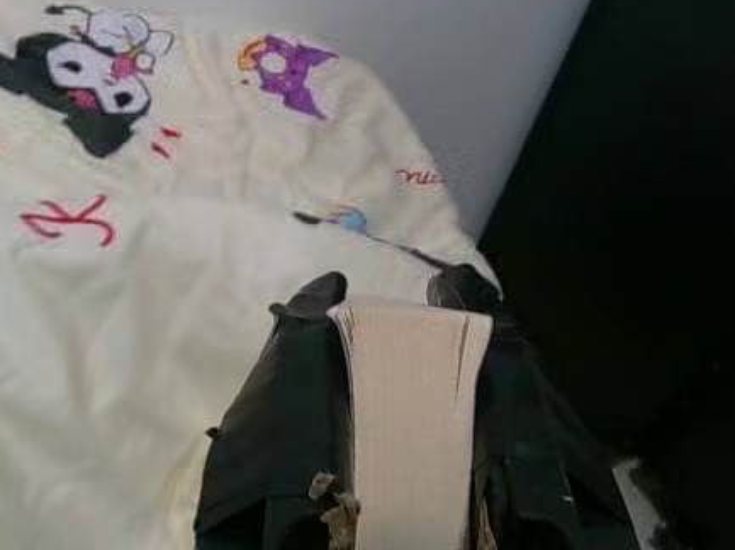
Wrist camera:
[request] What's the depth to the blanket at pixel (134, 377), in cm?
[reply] 36.1
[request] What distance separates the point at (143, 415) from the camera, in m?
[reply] 0.364
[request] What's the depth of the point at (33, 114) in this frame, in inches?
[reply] 23.7
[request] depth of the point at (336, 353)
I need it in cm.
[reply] 8.1
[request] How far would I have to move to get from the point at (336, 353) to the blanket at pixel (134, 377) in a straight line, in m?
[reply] 0.308
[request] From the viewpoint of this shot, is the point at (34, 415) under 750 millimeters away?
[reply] Yes
